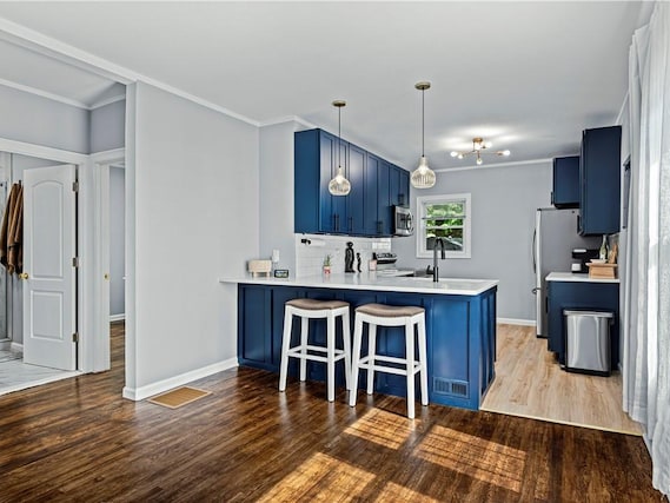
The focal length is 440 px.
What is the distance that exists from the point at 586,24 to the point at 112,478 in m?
3.74

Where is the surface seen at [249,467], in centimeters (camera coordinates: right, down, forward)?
(-47, 119, 244)

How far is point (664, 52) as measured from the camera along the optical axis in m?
2.03

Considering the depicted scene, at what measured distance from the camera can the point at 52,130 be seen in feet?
13.3

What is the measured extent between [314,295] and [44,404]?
90.3 inches

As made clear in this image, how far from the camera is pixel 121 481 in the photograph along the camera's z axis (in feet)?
7.54

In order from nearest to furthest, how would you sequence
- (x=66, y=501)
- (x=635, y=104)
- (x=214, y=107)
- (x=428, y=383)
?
(x=66, y=501), (x=635, y=104), (x=428, y=383), (x=214, y=107)

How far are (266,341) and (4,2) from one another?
3172mm

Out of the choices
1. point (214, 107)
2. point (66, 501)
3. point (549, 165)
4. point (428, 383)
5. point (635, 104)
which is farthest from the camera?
point (549, 165)

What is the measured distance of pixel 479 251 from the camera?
23.4 feet

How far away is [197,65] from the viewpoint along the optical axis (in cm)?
335

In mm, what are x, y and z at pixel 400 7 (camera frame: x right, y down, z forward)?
(377, -1389, 2522)

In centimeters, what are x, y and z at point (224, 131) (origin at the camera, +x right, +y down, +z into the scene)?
(-110, -119, 441)

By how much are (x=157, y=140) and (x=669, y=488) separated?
3955 millimetres

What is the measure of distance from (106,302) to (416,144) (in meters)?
4.06

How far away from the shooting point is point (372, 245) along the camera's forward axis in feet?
22.2

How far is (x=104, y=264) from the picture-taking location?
4397mm

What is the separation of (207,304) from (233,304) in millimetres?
365

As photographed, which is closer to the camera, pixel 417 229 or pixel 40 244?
pixel 40 244

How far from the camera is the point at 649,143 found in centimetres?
239

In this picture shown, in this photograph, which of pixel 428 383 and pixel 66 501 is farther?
pixel 428 383

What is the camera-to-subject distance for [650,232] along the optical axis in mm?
2328

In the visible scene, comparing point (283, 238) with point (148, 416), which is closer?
point (148, 416)
